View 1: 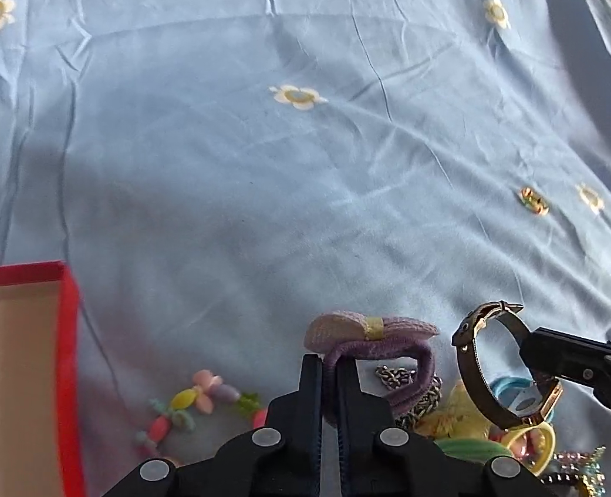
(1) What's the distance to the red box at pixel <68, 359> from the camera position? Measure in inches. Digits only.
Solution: 5
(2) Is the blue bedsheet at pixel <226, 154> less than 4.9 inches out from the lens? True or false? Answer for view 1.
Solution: False.
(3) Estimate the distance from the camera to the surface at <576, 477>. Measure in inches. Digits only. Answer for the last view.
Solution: 5
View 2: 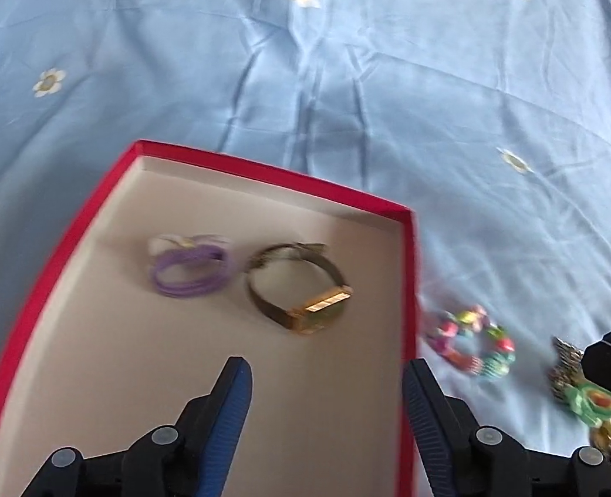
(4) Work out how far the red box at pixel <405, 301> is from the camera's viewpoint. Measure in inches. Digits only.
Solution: 9
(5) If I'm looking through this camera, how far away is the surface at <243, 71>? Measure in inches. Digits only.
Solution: 15
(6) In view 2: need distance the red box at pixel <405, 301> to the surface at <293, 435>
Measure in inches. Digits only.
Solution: 4
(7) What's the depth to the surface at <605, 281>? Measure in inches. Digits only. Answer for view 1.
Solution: 9
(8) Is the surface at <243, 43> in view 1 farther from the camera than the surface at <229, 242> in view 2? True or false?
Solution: True.
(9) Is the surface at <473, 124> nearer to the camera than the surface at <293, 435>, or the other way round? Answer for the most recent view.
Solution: surface at <293, 435>
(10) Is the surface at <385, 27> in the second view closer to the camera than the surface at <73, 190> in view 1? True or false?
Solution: False.
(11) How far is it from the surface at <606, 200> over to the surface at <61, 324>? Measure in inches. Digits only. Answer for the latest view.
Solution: 24
